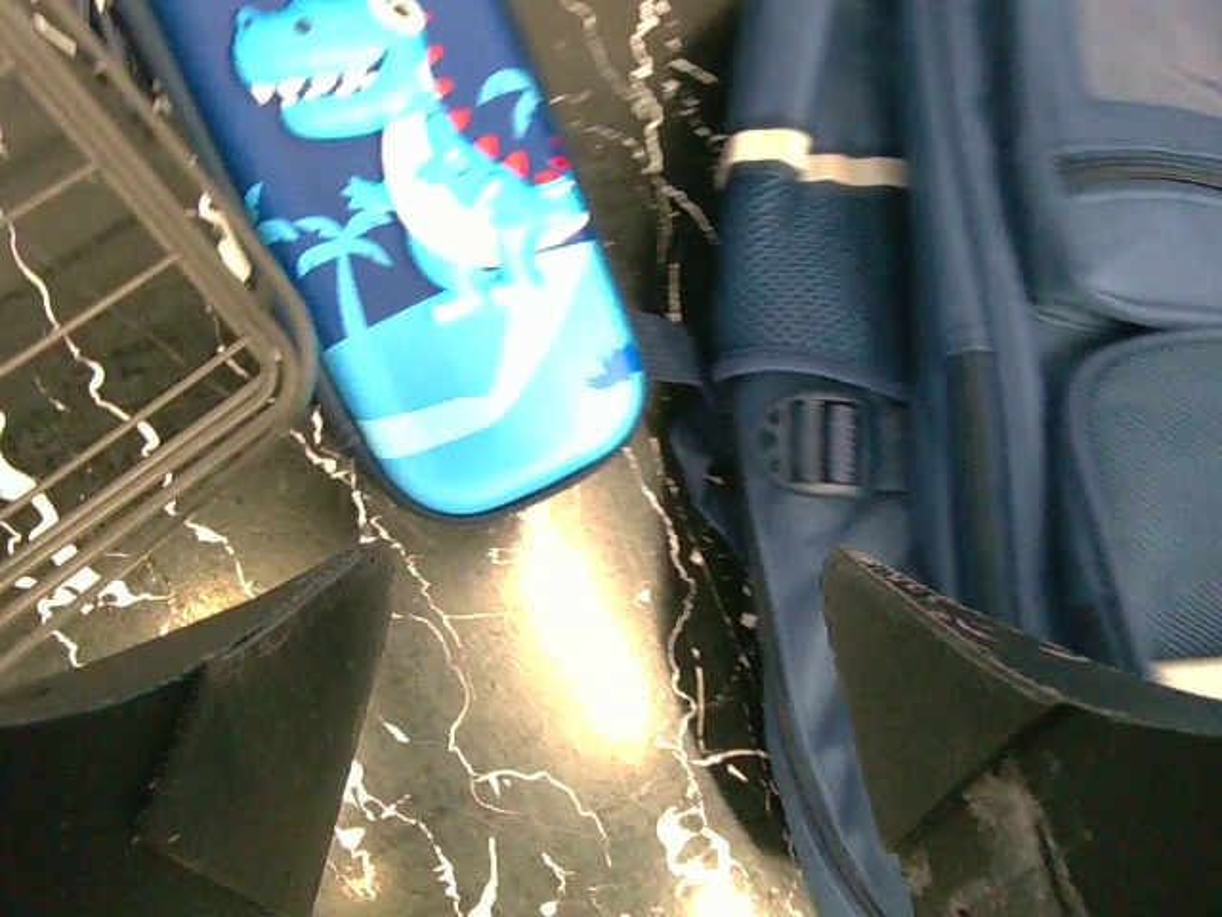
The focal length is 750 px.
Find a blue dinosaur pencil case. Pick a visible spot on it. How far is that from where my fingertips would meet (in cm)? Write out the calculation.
Where the fingertips would meet: at (604, 562), depth ≈ 14.9 cm
Blue dinosaur pencil case: at (430, 249), depth ≈ 21.5 cm
Forward = object depth - fingertip depth = 21.5 - 14.9 = 6.6 cm
Right of the fingertips ≈ -5.1 cm
Down from the fingertips ≈ -8.2 cm
Distance = sqrt(forward^2 + right^2 + down^2) = sqrt(6.6^2 + (-5.1)^2 + (-8.2)^2) = 11.7 cm
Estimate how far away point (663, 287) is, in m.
0.284
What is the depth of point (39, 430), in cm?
22.2
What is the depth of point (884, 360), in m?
0.232
